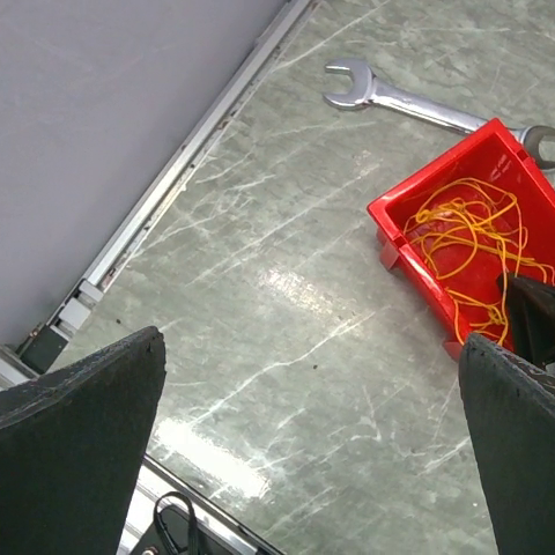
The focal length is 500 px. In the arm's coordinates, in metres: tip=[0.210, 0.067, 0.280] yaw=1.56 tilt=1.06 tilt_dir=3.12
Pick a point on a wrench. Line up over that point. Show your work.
Wrench: at (372, 93)
Where the gripper would land: (319, 358)
Offset right in the picture ≈ 0.044 m
Offset up in the picture ≈ 0.235 m
Picture right, in the arm's axes = (cos(yaw), sin(yaw)) = (cos(1.56), sin(1.56)) = (0.011, 1.000)
Picture up, in the arm's axes = (-sin(yaw), cos(yaw)) = (-1.000, 0.011)
Move = offset right × picture right + offset up × picture up = 0.044 × (0.011, 1.000) + 0.235 × (-1.000, 0.011) = (-0.235, 0.047) m
Target = tip + move = (0.210, 0.067) + (-0.235, 0.047) = (-0.025, 0.114) m
Length of the move = √((-0.235)² + 0.047²) = 0.240 m
Lined up to begin with (within 0.02 m)? 0.240 ≥ 0.02, so no
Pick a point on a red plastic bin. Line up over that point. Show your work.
Red plastic bin: at (488, 156)
Where the gripper would land: (319, 358)
Offset right in the picture ≈ 0.128 m
Offset up in the picture ≈ 0.153 m
Picture right, in the arm's axes = (cos(yaw), sin(yaw)) = (cos(1.56), sin(1.56)) = (0.011, 1.000)
Picture up, in the arm's axes = (-sin(yaw), cos(yaw)) = (-1.000, 0.011)
Move = offset right × picture right + offset up × picture up = 0.128 × (0.011, 1.000) + 0.153 × (-1.000, 0.011) = (-0.152, 0.130) m
Target = tip + move = (0.210, 0.067) + (-0.152, 0.130) = (0.058, 0.197) m
Length of the move = √((-0.152)² + 0.130²) = 0.200 m
Lined up to begin with (within 0.02 m)? 0.200 ≥ 0.02, so no
